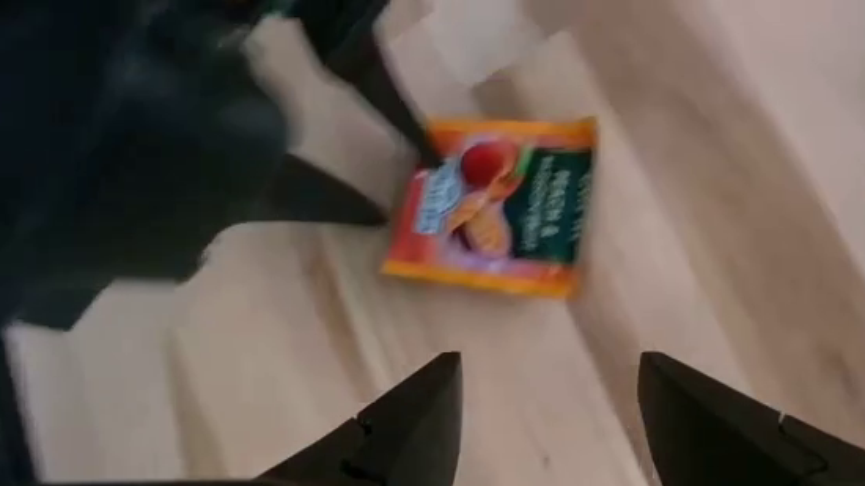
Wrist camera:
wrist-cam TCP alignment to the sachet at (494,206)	Left by 1.6 centimeters / up by 1.5 centimeters.
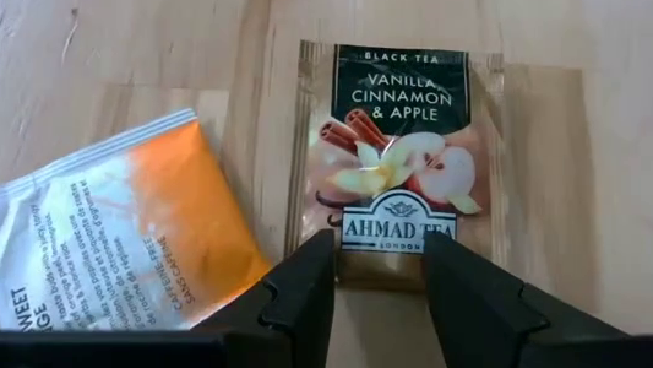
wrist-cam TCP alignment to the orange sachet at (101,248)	Left by 7.5 centimeters / up by 0.5 centimeters.
